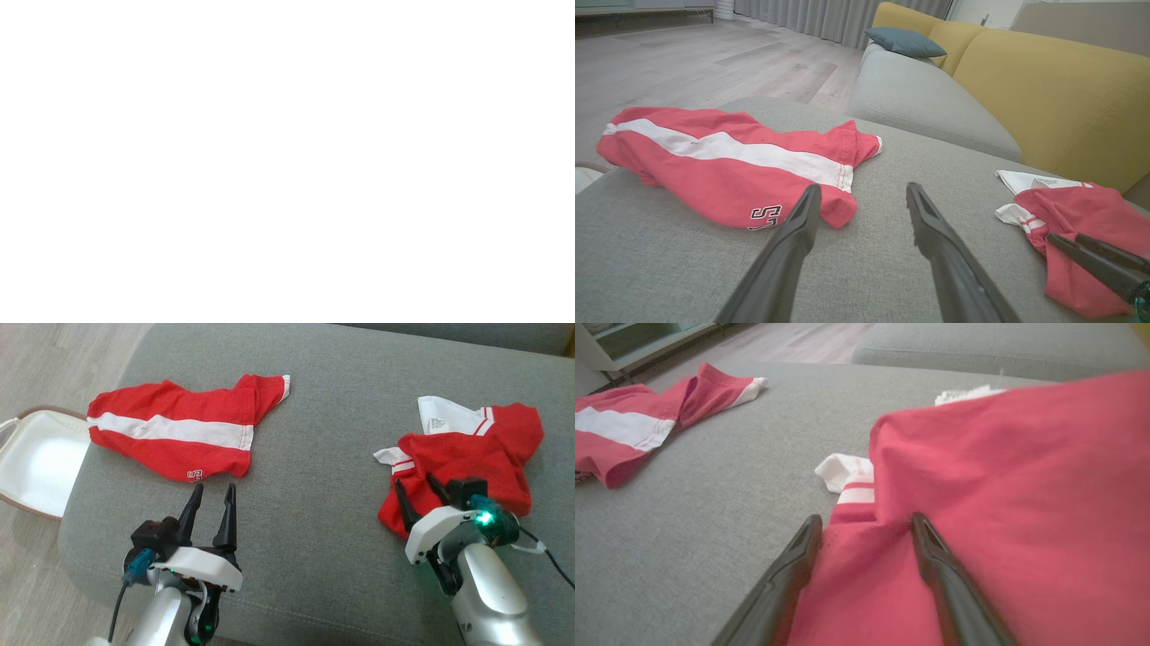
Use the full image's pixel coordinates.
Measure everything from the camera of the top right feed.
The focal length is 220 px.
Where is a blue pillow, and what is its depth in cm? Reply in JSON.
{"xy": [905, 41], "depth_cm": 152.6}
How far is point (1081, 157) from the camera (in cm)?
58.9
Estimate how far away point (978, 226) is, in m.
0.26
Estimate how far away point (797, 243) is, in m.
0.08
